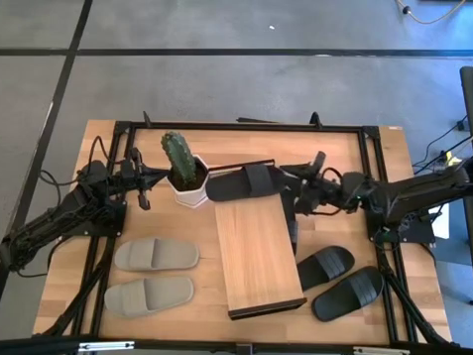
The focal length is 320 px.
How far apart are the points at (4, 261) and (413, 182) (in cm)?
106.5
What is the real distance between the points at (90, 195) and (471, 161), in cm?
94.1
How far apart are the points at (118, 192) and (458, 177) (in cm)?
84.9
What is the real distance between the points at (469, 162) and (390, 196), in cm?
18.5
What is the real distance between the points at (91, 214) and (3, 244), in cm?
23.9
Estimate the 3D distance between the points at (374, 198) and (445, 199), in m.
0.191
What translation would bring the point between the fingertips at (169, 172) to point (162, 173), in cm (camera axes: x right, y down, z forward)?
-1.8, 0.3, -1.1
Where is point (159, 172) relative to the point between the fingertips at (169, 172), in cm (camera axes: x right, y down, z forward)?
-2.6, 0.0, -1.2
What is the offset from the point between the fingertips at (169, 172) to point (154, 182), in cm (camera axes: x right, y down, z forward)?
-4.3, 3.2, 0.0
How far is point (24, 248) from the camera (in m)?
0.844
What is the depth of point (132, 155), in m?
0.907
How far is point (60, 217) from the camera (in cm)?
85.0
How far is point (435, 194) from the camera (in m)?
0.814
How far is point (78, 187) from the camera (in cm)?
87.3
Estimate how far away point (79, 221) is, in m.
0.921
